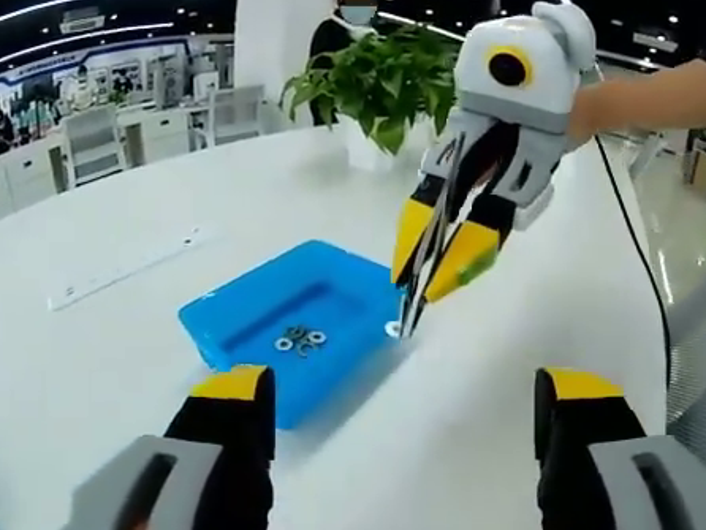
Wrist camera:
What is the distance between the camera and pixel (x=413, y=401)? Tell me briefly. Answer: Roughly 24.1 centimeters from the viewpoint.
how far away is the container near (x=246, y=317) from the camera in this shot
Answer in a sentence. Answer: That's 30.3 centimeters.
Tell me the distance from the camera to pixel (x=538, y=119). Tell me briefly. Answer: 16.5 centimeters from the camera.
How far is the plant near (x=379, y=87) from where the picture was taken? Answer in a sentence. Answer: The depth is 57.3 centimeters.
Range to pixel (x=423, y=11)? Tell me briefly. Answer: Roughly 395.5 centimeters from the viewpoint.
30 centimeters — is pixel (x=117, y=236) closer than that to the camera? Return a boolean. Answer: False
depth of pixel (x=159, y=239)
Answer in a sentence. Answer: It's roughly 45.3 centimeters from the lens.
